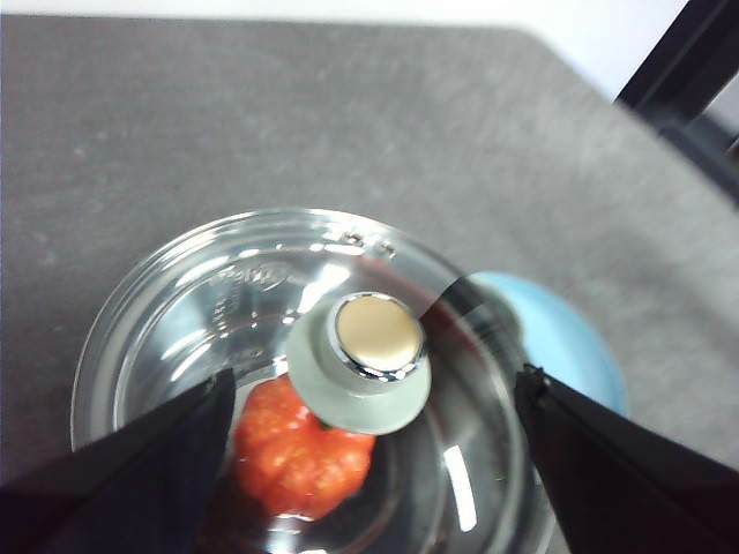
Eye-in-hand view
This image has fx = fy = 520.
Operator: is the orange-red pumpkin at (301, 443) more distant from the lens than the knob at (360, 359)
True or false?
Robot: true
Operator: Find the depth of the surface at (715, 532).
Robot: about 67mm
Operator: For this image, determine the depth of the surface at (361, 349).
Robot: about 219mm
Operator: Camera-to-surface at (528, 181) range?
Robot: about 701mm
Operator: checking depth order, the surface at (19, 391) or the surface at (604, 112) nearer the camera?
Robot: the surface at (19, 391)
